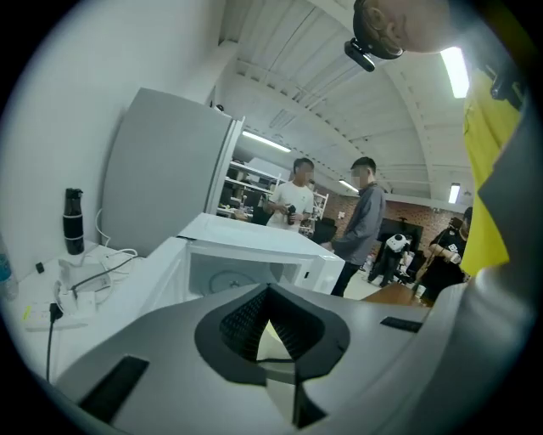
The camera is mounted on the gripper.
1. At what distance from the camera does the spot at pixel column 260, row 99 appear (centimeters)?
180.4
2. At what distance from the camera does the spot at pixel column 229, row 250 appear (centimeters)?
25.7
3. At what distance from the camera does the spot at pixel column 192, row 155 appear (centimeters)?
47.6
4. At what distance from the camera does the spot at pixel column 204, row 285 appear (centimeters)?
36.2
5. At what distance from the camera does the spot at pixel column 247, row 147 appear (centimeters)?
326.2
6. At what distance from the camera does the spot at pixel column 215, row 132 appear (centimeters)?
49.9
